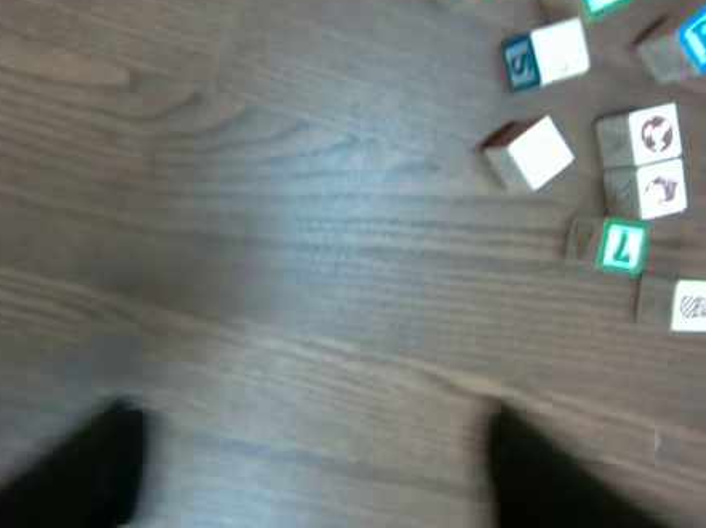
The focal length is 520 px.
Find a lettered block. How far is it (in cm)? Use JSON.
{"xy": [639, 135], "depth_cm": 29.8}
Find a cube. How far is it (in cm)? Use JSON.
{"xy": [677, 303], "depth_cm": 31.2}
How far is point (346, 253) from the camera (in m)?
0.311
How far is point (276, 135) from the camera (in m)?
0.299
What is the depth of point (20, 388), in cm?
29.2
